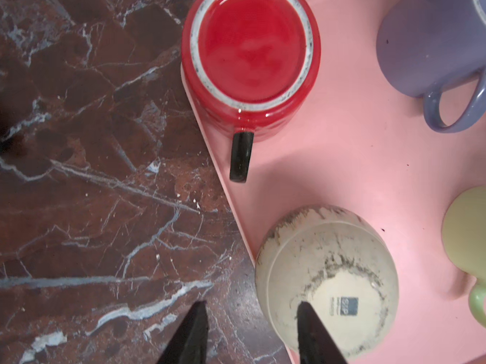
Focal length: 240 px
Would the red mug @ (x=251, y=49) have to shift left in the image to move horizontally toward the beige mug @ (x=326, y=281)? no
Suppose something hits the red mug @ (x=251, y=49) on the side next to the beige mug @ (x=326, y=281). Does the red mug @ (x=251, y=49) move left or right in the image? left
